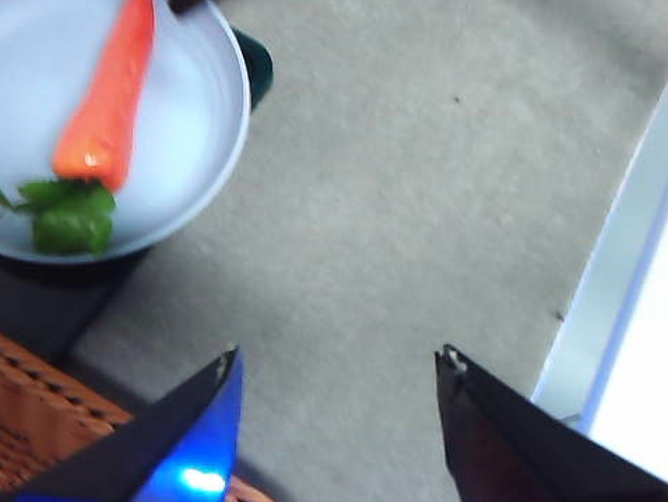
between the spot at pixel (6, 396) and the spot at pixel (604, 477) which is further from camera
the spot at pixel (6, 396)
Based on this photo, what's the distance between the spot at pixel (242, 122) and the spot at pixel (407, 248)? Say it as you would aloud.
thirteen centimetres
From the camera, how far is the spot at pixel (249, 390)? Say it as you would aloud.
thirty-six centimetres
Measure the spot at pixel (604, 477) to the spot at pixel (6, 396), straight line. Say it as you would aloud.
thirty centimetres
